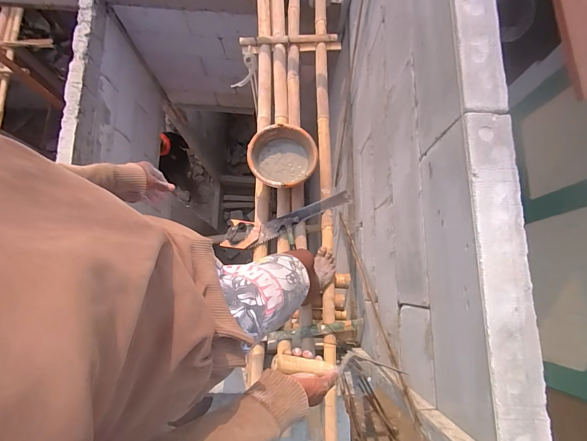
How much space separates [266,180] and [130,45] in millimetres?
1490

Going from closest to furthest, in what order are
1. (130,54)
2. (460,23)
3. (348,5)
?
(460,23) → (348,5) → (130,54)

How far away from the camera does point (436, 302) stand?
0.676m

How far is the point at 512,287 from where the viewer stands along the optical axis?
506 mm

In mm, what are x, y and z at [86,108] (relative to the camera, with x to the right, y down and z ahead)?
(-1041, -563, 1645)

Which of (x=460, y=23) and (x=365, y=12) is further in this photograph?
(x=365, y=12)

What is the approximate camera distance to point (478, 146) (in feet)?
1.817

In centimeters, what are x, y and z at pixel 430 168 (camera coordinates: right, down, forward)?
(29.0, -10.8, 70.7)

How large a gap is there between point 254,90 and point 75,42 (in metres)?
0.885

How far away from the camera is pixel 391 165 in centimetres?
92.1

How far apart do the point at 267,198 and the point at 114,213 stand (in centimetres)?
103.3

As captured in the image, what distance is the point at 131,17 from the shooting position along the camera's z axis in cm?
184.1

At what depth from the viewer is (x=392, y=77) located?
3.277 ft

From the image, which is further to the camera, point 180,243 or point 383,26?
point 383,26

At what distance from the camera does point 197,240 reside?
20.95 inches

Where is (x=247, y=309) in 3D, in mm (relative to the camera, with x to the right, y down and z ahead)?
(-74, 144, 531)

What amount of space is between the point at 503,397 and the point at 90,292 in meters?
0.542

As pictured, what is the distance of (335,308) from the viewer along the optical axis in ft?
4.363

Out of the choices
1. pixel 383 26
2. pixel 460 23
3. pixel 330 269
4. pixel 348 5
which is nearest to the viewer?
pixel 460 23

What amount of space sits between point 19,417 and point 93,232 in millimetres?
170

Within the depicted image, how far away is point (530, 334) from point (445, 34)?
573mm

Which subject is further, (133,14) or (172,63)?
(172,63)

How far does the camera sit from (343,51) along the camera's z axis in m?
1.688
